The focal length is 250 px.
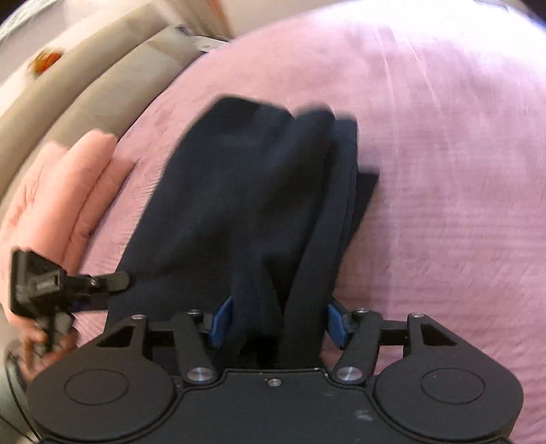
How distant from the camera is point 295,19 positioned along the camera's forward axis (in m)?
0.980

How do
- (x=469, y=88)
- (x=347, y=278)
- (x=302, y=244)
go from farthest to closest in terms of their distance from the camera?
(x=469, y=88), (x=347, y=278), (x=302, y=244)

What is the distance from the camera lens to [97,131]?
0.564 metres

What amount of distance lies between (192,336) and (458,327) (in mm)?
177

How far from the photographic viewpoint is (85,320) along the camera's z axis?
14.84 inches

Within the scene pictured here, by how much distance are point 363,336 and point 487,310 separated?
0.148 meters

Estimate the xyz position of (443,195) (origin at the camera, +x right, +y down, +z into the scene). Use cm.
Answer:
(15.8, -4.3, 20.7)

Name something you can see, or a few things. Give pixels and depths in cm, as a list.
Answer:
- beige padded headboard [85,85]: 81.0 cm
- pink pillow [61,191]: 48.7 cm

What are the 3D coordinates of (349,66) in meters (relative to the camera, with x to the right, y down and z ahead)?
(0.149, -0.363, 0.434)

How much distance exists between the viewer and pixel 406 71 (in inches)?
13.72

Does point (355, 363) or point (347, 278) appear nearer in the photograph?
point (355, 363)

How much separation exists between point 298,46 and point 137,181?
0.638 metres

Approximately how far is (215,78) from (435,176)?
89.7 cm

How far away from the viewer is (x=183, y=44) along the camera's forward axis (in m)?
1.225

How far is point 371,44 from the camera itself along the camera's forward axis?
463 millimetres

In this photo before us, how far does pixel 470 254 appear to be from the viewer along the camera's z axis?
16.9cm

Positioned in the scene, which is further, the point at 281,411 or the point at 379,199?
the point at 379,199

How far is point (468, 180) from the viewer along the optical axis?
0.200 meters
